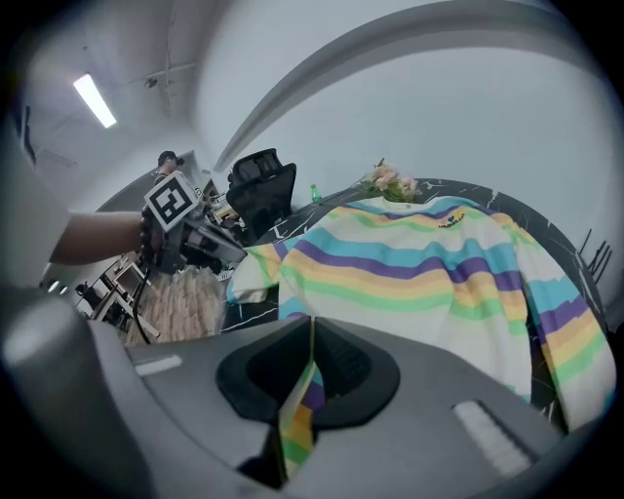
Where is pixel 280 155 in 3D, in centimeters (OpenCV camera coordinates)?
(-35.5, -89.5, 130.7)

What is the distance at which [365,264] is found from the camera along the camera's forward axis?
21.0cm

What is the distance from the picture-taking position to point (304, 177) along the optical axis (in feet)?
4.185

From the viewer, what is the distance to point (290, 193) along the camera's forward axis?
1.098 metres

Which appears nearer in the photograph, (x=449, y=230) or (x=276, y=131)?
(x=449, y=230)

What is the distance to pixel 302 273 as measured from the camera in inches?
9.10

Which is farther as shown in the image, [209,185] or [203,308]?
[209,185]

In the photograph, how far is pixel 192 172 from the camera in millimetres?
2992

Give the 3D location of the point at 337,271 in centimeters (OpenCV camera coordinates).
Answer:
(3.2, 3.9, 21.5)

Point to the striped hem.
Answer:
(297, 430)

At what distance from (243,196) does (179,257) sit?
720 mm

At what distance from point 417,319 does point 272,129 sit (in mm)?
1662

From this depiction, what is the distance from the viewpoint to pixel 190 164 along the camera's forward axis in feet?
9.090

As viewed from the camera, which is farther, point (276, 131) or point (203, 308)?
point (203, 308)

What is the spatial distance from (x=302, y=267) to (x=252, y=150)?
1.977 meters

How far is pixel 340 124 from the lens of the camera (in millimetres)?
776

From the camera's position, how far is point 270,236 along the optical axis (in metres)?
0.431

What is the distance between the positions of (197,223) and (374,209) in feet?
1.219
